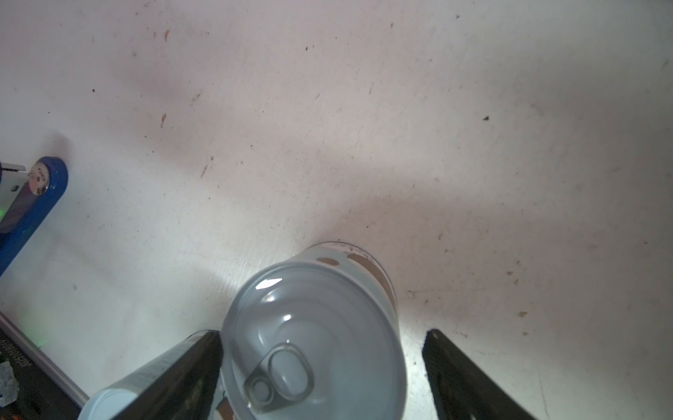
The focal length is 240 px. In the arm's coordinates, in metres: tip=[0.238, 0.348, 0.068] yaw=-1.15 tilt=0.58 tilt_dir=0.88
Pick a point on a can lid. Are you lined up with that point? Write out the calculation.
Can lid: at (314, 361)
Going straight down, the gripper lands at: (320, 343)
Error right in the image ≈ -0.003 m
Error up in the image ≈ -0.007 m
Image right, in the arm's axes = (cos(yaw), sin(yaw)) = (cos(-1.15), sin(-1.15)) = (0.408, -0.913)
Image up, in the arm's axes = (-sin(yaw), cos(yaw)) = (0.913, 0.408)
Move = error right × image right + error up × image up = -0.003 × (0.408, -0.913) + (-0.007) × (0.913, 0.408) = (-0.008, 0.000) m
New position = tip + move = (0.238, 0.348) + (-0.008, 0.000) = (0.230, 0.348) m
Distance to move = √((-0.008)² + 0.000²) = 0.008 m
Lined up (within 0.02 m)? 0.008 < 0.02, so yes
